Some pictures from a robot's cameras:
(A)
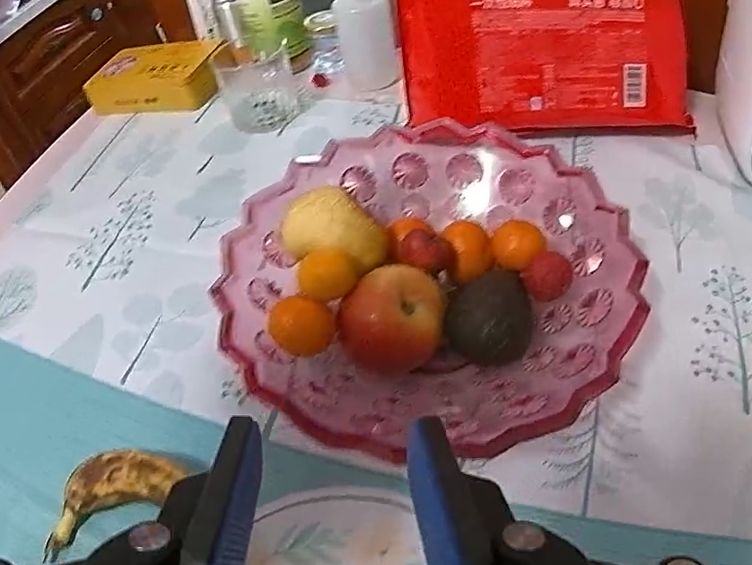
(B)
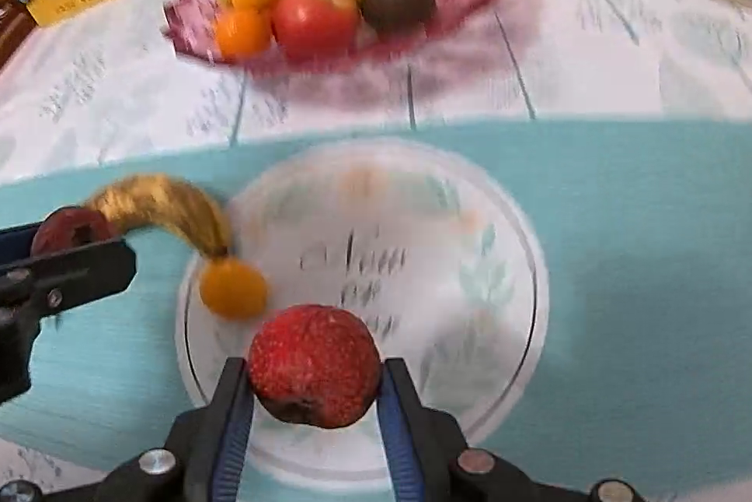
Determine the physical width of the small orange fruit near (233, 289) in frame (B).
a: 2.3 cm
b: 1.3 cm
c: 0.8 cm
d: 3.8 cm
d
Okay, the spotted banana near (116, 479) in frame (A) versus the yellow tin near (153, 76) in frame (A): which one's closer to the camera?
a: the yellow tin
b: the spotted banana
b
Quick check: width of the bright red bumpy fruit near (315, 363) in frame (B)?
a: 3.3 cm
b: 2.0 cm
a
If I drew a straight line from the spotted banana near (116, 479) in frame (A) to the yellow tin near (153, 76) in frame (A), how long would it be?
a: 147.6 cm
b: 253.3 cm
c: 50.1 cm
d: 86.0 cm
c
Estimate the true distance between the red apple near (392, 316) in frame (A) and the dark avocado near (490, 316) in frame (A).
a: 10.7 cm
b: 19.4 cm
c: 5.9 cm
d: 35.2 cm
c
